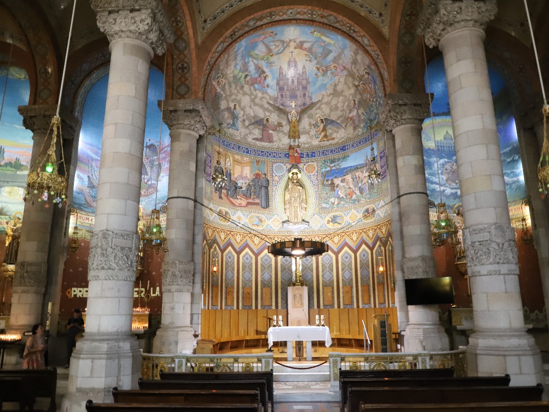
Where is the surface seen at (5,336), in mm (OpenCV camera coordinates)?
(-7384, 3597, 11799)

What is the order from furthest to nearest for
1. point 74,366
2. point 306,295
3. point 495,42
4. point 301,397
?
point 306,295 > point 495,42 > point 301,397 > point 74,366

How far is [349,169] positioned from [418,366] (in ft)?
40.4

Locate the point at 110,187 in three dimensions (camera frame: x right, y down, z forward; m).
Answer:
(-3.30, -0.36, 8.59)

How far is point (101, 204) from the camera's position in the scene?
28.1ft

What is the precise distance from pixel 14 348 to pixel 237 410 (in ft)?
36.3

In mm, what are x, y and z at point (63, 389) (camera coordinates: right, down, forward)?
(-4764, 4137, 9672)

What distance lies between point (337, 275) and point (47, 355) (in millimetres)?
12285

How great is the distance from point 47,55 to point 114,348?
479 inches

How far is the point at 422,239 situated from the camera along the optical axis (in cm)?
1335

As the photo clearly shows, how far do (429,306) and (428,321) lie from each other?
1.40ft

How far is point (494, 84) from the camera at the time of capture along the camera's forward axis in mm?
18627

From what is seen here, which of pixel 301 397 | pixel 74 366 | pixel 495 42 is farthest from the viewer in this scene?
pixel 495 42

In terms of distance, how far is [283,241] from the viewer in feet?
48.2

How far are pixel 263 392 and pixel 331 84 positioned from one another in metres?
16.6

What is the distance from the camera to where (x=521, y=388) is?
5556mm

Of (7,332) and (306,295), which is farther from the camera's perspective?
(306,295)

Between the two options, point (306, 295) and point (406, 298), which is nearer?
point (406, 298)

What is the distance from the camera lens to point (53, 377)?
7.55 m

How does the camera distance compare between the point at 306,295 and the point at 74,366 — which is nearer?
the point at 74,366

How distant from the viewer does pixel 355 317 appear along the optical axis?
757 inches

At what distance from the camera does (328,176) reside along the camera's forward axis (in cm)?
2111

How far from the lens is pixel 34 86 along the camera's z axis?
610 inches
